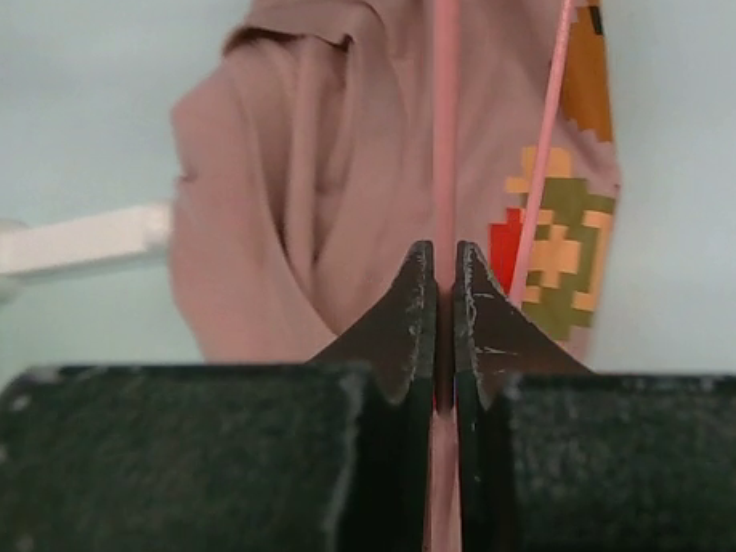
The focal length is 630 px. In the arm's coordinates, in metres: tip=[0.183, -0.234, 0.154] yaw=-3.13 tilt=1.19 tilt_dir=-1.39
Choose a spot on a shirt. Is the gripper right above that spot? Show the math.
Shirt: pixel (337, 148)
Spot straight below the gripper: (563, 301)
Gap right in the picture: about -0.091 m
Gap up in the picture: about 0.068 m
Picture right, in the arm's axes = (cos(yaw), sin(yaw)) = (cos(-3.13), sin(-3.13)) = (-1.000, -0.012)
Picture up, in the arm's axes = (-sin(yaw), cos(yaw)) = (0.012, -1.000)
Move = gap right * picture right + gap up * picture up = -0.091 * (-1.000, -0.012) + 0.068 * (0.012, -1.000) = (0.092, -0.067) m
Goal = tip + move = (0.183, -0.234) + (0.092, -0.067) = (0.275, -0.301) m
Distance to move = sqrt(0.092^2 + (-0.067)^2) = 0.114 m
Lined up (within 0.02 m)? 0.114 >= 0.02, so no
